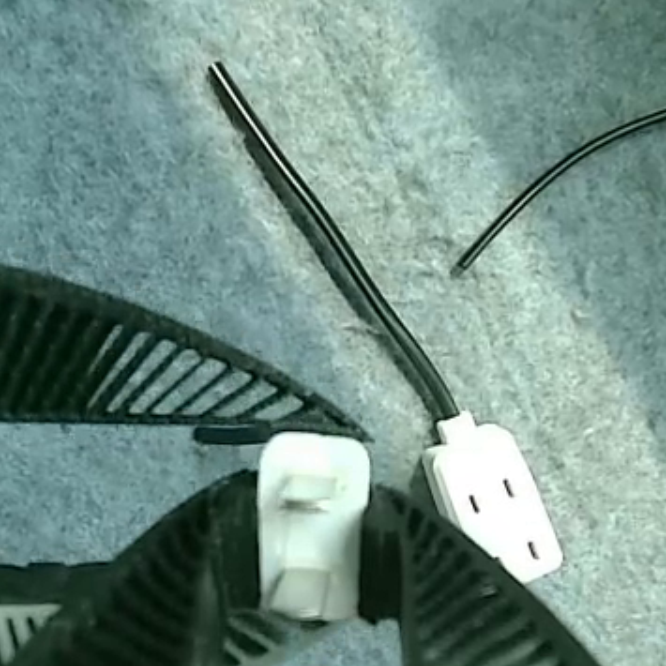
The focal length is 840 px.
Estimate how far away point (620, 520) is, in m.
0.289
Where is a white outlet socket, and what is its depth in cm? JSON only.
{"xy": [496, 501], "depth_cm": 26.0}
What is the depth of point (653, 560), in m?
0.293
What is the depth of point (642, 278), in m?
0.281
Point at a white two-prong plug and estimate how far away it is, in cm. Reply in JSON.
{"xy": [308, 541], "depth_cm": 11.0}
